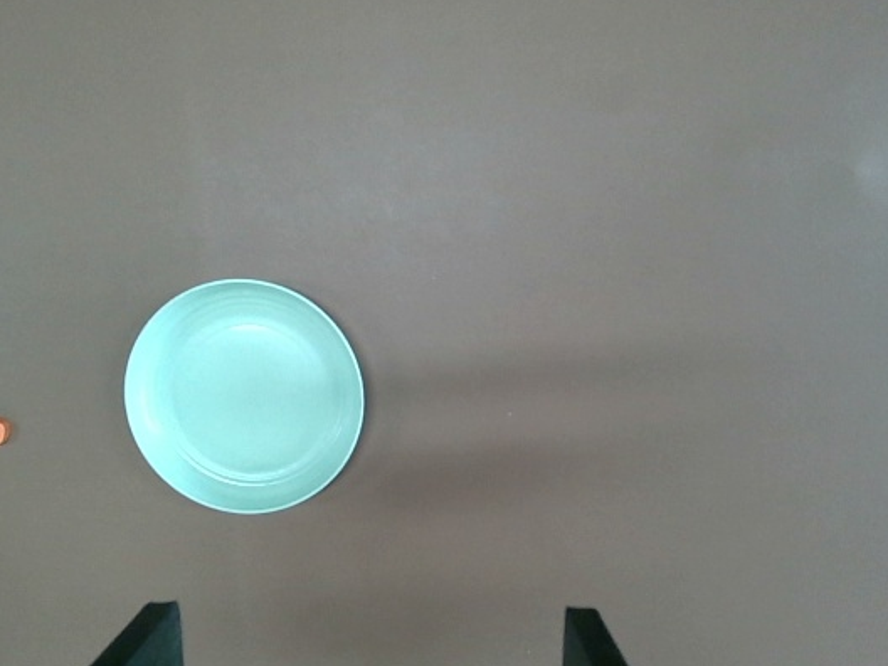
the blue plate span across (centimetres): 19.7
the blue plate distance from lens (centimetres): 55.6
